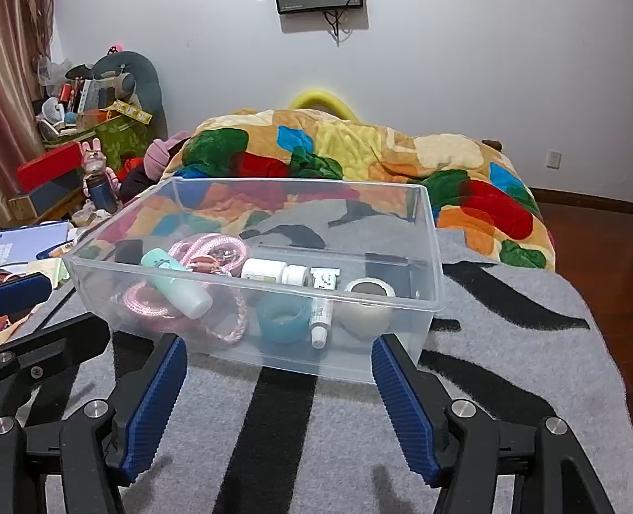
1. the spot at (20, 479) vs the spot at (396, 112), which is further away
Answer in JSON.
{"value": "spot at (396, 112)"}
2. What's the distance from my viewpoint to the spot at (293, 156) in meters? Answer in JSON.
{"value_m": 0.78}
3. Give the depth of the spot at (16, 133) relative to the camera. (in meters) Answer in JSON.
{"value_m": 1.21}
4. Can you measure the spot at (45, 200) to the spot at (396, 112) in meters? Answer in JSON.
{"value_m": 1.60}
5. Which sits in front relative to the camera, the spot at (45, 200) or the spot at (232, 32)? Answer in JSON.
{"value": "spot at (45, 200)"}
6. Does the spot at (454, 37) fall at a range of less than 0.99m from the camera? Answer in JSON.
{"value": false}
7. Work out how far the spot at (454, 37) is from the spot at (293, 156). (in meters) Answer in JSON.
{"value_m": 1.19}
